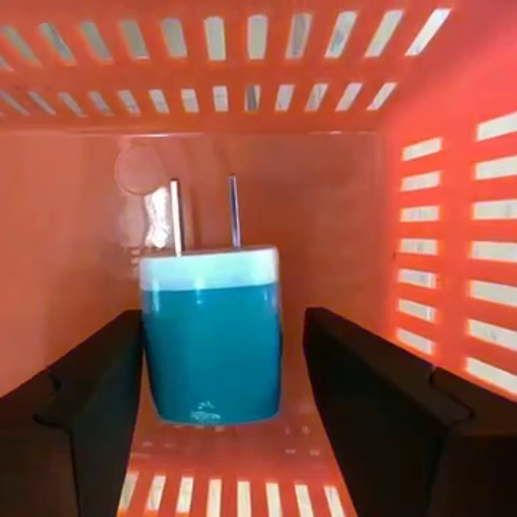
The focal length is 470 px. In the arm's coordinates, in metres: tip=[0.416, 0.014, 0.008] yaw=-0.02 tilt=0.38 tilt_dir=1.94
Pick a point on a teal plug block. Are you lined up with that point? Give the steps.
Teal plug block: at (211, 333)
Spot straight below the gripper: (236, 337)
Gap right in the image: about -0.004 m
Gap up in the image: about 0.004 m
Image right, in the arm's axes = (cos(yaw), sin(yaw)) = (cos(-0.02), sin(-0.02)) = (1.000, -0.020)
Image up, in the arm's axes = (-sin(yaw), cos(yaw)) = (0.020, 1.000)
Move = gap right * image right + gap up * image up = -0.004 * (1.000, -0.020) + 0.004 * (0.020, 1.000) = (-0.004, 0.004) m
New position = tip + move = (0.416, 0.014) + (-0.004, 0.004) = (0.412, 0.018) m
Length of the move = sqrt((-0.004)^2 + 0.004^2) = 0.006 m
Lined up (within 0.02 m)? 0.006 < 0.02, so yes
